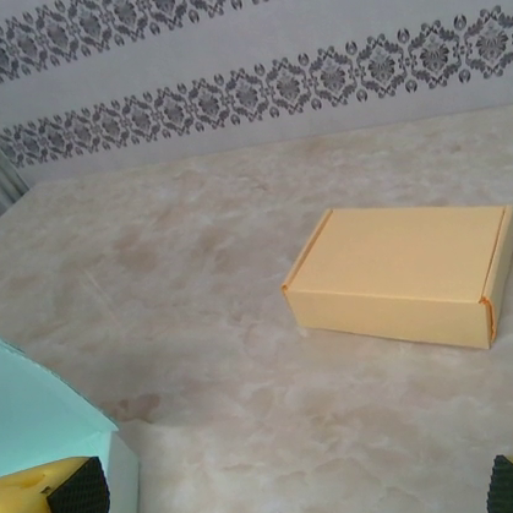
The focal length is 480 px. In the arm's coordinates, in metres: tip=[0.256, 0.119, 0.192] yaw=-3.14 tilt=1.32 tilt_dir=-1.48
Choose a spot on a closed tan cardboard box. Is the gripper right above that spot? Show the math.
Closed tan cardboard box: at (400, 276)
Spot straight below the gripper: below the picture
Gap right in the picture: about 0.031 m
Gap up in the picture: about 0.215 m
Picture right, in the arm's axes = (cos(yaw), sin(yaw)) = (cos(-3.14), sin(-3.14)) = (-1.000, -0.002)
Picture up, in the arm's axes = (-sin(yaw), cos(yaw)) = (0.002, -1.000)
Move = gap right * picture right + gap up * picture up = 0.031 * (-1.000, -0.002) + 0.215 * (0.002, -1.000) = (-0.031, -0.215) m
Target = tip + move = (0.256, 0.119) + (-0.031, -0.215) = (0.225, -0.096) m
Distance to move = sqrt((-0.031)^2 + (-0.215)^2) = 0.217 m
Lined up (within 0.02 m)? 0.217 >= 0.02, so no
